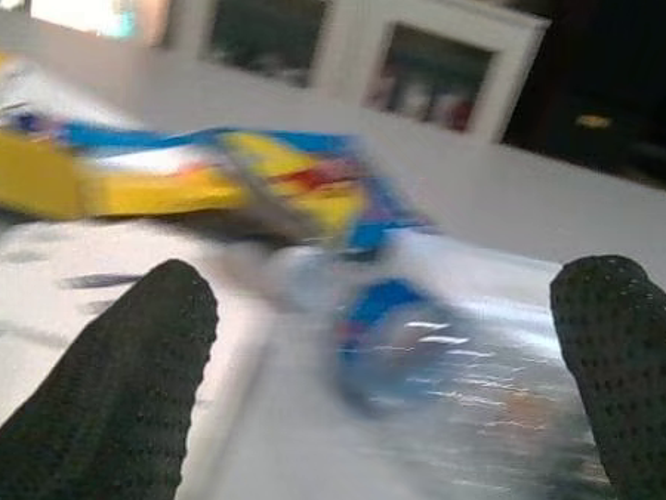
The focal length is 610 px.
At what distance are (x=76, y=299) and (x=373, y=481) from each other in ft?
0.411

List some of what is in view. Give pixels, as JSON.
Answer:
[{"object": "plastic bottle", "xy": [452, 383]}]

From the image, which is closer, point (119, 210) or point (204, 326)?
point (204, 326)

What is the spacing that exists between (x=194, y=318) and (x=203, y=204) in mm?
229

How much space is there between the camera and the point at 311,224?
12.42 inches

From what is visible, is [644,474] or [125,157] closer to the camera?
[644,474]

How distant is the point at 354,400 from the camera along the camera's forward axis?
247mm

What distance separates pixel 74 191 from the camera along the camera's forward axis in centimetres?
26.3

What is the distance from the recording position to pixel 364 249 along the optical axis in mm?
339

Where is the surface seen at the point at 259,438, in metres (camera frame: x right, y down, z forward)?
(-0.027, 0.069, 0.220)

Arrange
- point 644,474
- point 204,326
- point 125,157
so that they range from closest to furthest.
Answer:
point 644,474 → point 204,326 → point 125,157

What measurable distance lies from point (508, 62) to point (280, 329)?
105.0 centimetres

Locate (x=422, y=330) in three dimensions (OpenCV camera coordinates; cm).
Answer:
(3.5, 3.1, 23.5)

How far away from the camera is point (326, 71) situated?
120.1 cm

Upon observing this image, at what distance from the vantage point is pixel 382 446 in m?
0.228

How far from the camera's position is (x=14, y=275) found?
22.2 centimetres

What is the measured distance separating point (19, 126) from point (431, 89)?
0.995m

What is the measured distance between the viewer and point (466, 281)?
0.316 m
